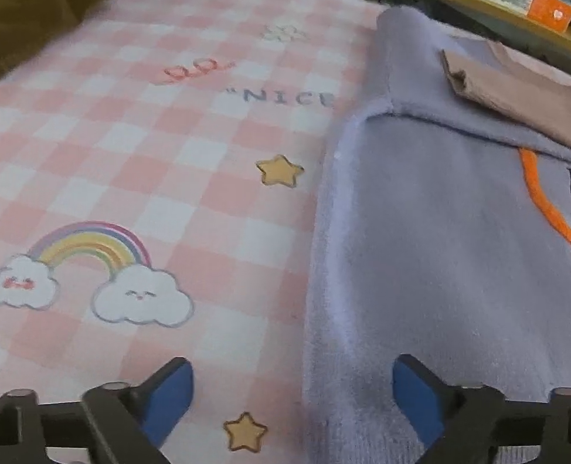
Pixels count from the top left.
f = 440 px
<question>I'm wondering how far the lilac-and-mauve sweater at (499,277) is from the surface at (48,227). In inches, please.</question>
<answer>Approximately 8.9 inches.</answer>
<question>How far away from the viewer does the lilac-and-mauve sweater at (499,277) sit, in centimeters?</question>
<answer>That's 19.5 centimeters.</answer>
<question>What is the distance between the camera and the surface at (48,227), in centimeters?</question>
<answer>About 19.9 centimeters from the camera.</answer>
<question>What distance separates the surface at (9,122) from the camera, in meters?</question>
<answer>Somewhere near 0.253 meters.</answer>
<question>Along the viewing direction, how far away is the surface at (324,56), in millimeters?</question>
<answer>The surface at (324,56) sits about 338 millimeters away.</answer>
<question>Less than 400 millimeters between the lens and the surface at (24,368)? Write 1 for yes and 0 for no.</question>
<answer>1</answer>
